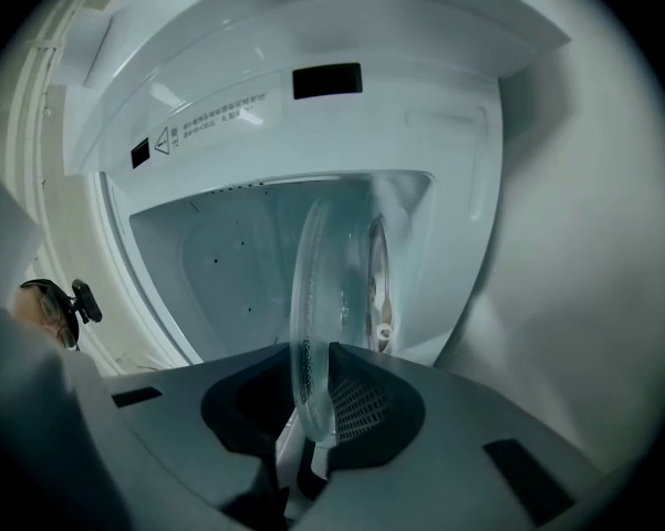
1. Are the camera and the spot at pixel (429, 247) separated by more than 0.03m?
yes
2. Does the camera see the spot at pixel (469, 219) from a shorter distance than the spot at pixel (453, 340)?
yes
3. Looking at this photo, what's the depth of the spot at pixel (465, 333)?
0.092m
